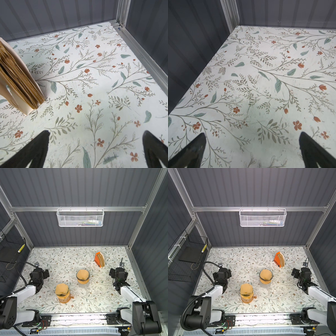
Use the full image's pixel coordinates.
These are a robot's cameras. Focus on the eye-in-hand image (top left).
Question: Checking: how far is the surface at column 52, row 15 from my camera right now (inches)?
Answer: approx. 15.4in

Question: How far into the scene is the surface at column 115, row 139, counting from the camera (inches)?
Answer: approx. 7.0in

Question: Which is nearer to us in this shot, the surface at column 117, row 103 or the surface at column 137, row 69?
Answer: the surface at column 117, row 103

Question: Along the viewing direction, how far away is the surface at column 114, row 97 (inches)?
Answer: approx. 8.7in

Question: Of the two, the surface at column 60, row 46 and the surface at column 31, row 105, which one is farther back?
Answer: the surface at column 60, row 46

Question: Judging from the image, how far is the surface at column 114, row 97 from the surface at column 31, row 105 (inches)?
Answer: approx. 7.3in

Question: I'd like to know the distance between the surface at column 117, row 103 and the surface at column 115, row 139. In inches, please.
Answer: approx. 2.7in

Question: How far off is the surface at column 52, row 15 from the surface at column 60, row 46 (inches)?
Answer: approx. 5.8in

